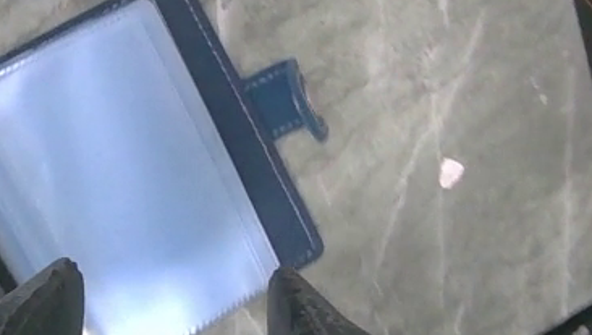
How far is the spot at pixel (465, 141) from me, looking through this camera? Answer: roughly 9.9 in
Tell me how far into the scene the spot at pixel (586, 170) sits, measured from the camera. Answer: roughly 10.6 in
what depth is the spot at pixel (267, 141) at Answer: roughly 8.7 in
Less than 20 in from the camera: is that where the spot at pixel (414, 109) is? (yes/no) Answer: yes
